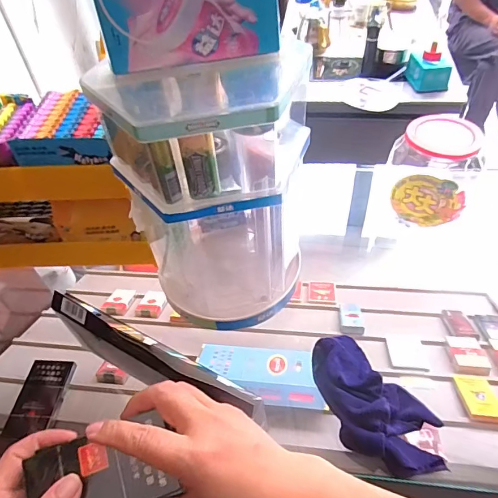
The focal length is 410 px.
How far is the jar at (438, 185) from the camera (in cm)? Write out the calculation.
Endpoints: (435, 114), (435, 227)
Real span: about 16.8 cm
Apparent span = 227 - 114 = 113 px
Distance = focal length * real span / apparent span = 410 * 16.8 / 113 = 61.0 cm
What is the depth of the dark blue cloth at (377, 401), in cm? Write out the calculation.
Endpoints: (313, 346), (446, 468)
Real span: about 20.4 cm
Apparent span = sqrt((446 - 313)^2 + (468 - 346)^2) = 180 px
Distance = focal length * real span / apparent span = 410 * 20.4 / 180 = 46.5 cm
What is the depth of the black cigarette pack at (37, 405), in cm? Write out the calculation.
Endpoints: (55, 360), (18, 440)
Real span: about 11.2 cm
Apparent span = sqrt((55 - 18)^2 + (440 - 360)^2) = 88 px
Distance = focal length * real span / apparent span = 410 * 11.2 / 88 = 52.2 cm
